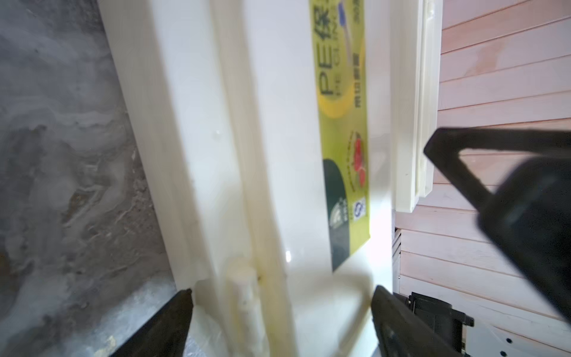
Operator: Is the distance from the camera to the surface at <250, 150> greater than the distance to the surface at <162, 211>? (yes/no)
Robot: No.
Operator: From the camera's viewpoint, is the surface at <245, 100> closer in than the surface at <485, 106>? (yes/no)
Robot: Yes.
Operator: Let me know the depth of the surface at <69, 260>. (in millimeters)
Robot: 85 millimetres.
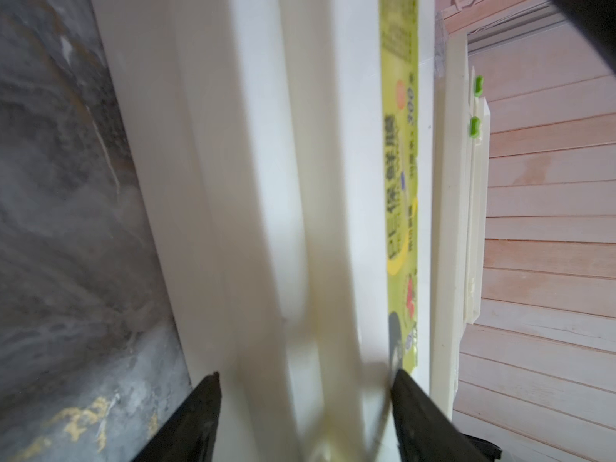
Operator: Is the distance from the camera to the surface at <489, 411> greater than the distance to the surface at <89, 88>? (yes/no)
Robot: Yes.
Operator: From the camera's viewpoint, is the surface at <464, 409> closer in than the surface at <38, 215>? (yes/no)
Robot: No.
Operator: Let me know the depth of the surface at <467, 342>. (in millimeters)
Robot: 661 millimetres.
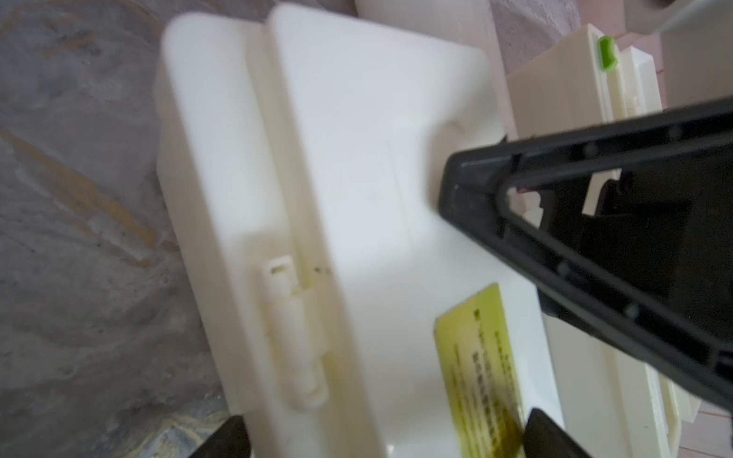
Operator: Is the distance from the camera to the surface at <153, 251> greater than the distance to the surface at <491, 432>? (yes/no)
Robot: Yes.
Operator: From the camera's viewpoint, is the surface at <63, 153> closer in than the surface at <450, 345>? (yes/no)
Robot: No.
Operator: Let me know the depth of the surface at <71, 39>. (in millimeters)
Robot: 114 millimetres.
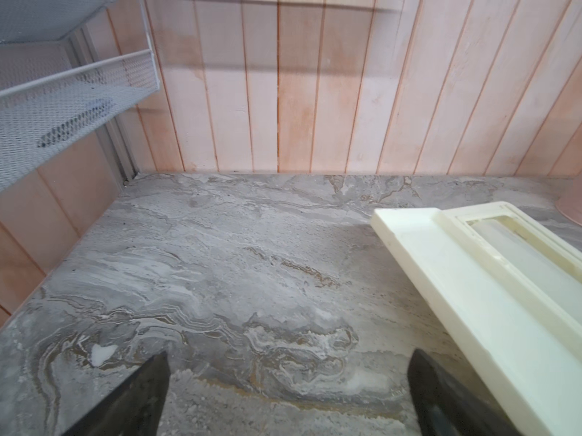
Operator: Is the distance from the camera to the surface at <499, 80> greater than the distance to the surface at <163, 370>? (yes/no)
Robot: Yes.
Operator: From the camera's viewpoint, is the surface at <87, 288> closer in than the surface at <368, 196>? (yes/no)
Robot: Yes.
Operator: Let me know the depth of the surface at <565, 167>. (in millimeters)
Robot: 504 millimetres.
